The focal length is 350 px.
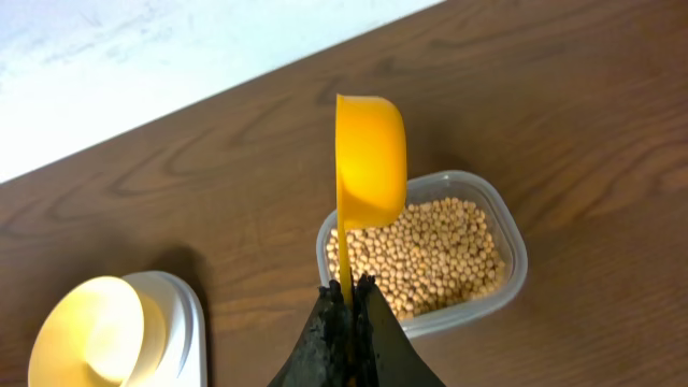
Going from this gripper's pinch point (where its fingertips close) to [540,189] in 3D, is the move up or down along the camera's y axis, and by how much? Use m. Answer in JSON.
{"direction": "up", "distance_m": 0.037}

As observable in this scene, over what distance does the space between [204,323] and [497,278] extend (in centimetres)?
29.8

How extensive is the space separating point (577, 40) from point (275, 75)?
397 millimetres

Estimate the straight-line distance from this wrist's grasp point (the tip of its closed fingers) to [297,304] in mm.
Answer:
281

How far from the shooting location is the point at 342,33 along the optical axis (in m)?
0.51

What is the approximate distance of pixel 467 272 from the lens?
0.29 meters

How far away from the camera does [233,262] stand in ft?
1.31

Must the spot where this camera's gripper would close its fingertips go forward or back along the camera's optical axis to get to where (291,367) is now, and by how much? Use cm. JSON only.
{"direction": "back", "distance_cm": 3.2}

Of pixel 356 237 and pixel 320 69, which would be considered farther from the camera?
pixel 320 69

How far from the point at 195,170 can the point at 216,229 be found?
0.339 feet

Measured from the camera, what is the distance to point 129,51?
0.45 meters

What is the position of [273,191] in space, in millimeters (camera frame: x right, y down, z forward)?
(-82, 0, 428)

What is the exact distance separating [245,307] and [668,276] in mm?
389

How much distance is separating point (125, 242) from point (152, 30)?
10.71 inches

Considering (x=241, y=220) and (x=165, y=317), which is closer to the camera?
(x=165, y=317)

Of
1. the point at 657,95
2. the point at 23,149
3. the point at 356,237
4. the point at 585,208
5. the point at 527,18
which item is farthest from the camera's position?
the point at 23,149

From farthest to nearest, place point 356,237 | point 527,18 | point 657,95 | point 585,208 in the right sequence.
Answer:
point 527,18 → point 657,95 → point 585,208 → point 356,237

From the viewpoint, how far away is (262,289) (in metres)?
0.38

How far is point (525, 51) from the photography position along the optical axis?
1.409 ft

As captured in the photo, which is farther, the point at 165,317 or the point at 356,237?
the point at 165,317

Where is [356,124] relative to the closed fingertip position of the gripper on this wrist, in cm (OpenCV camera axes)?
(0.7, -6.2, 4.8)

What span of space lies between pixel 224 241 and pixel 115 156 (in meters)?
0.26

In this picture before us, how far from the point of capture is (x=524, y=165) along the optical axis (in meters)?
0.36

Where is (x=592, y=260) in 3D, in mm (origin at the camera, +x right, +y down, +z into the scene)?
(227, 62, 310)

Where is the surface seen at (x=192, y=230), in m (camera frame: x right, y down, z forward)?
(-0.184, 0.049, 0.433)

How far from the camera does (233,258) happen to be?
40.2 centimetres

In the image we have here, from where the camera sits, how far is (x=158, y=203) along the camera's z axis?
468 mm
